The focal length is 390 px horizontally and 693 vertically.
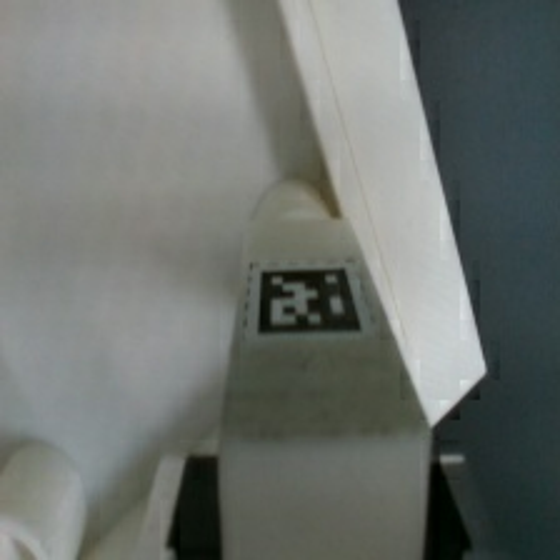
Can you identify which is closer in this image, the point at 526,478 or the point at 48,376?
the point at 48,376

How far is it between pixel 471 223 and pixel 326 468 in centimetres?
11.2

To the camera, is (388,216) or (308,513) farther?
(388,216)

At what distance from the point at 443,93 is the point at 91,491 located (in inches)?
6.26

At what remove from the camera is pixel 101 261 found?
0.142 m

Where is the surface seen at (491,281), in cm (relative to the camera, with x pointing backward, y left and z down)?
(-15.3, -8.0, 0.1)

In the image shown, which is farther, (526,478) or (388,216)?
(526,478)

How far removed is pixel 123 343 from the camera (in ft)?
0.486

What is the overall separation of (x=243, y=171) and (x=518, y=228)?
104 mm

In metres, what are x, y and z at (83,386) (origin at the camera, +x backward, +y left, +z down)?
(-0.151, 0.076, 0.024)

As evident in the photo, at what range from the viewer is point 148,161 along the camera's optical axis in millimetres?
136

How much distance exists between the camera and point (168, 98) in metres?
0.132

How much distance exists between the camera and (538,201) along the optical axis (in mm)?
148

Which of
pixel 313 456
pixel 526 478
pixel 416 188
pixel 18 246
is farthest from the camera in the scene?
pixel 526 478

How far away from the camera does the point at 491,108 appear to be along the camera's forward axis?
14.0 centimetres

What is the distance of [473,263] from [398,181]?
5.5 cm

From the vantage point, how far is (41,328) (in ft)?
0.477

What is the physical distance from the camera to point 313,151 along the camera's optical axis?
0.451ft

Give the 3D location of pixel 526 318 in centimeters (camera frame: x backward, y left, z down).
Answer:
(-15.7, -9.6, 1.0)

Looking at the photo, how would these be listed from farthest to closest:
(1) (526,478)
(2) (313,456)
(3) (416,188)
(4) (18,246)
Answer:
1. (1) (526,478)
2. (4) (18,246)
3. (3) (416,188)
4. (2) (313,456)

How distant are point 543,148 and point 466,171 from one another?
2.9 cm

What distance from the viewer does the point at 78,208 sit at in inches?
5.42

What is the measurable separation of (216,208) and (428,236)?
71 millimetres
